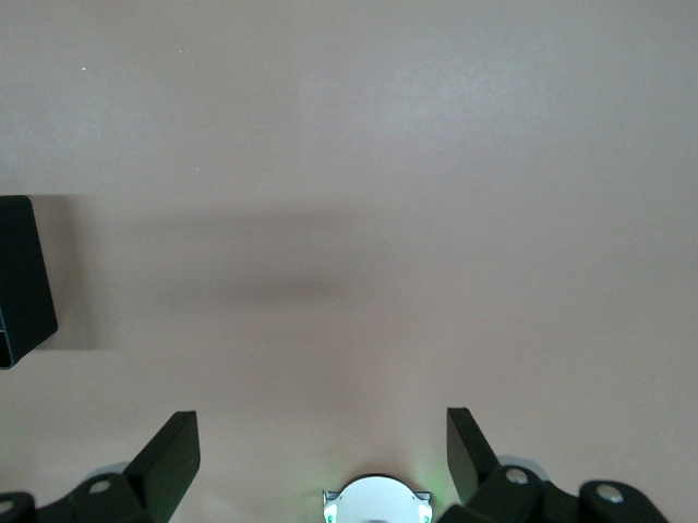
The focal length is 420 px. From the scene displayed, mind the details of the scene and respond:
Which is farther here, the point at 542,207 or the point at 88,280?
the point at 88,280

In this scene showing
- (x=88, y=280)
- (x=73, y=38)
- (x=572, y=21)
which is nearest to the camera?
(x=572, y=21)

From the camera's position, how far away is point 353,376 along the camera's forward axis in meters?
0.684

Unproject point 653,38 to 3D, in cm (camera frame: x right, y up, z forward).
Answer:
(38.2, 28.5, 53.0)

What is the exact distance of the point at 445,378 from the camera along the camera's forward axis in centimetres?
67.5

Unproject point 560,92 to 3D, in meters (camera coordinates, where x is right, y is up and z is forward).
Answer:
(0.275, 0.226, 0.552)

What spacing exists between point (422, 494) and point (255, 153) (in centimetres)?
63.5

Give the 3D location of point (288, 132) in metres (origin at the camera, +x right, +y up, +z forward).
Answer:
(-0.088, 0.182, 0.587)

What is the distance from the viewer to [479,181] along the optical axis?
0.590 m

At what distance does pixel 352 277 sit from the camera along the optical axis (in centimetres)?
63.9

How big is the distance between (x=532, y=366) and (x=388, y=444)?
27.0cm

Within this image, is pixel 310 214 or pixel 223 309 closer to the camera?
pixel 310 214

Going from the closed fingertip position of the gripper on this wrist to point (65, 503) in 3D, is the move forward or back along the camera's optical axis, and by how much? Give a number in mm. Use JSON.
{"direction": "back", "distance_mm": 62}

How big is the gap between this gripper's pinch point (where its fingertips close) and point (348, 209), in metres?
0.468

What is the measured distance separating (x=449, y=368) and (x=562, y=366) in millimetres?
175

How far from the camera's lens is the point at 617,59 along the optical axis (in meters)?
0.538

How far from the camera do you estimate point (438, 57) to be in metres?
0.550

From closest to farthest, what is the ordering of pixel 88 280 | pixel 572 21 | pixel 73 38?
1. pixel 572 21
2. pixel 73 38
3. pixel 88 280

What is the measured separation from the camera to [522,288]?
627mm

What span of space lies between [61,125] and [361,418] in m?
0.640

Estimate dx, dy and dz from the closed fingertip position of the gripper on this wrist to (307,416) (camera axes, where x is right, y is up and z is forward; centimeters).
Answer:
(-6.5, -19.9, 54.6)

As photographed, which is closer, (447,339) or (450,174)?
(450,174)

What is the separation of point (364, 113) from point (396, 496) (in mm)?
610

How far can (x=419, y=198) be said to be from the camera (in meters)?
0.601

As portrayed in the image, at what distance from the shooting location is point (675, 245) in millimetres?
597

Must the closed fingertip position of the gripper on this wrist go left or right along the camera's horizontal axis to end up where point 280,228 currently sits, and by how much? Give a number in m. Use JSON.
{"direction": "left", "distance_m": 0.094}

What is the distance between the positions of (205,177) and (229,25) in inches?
8.04
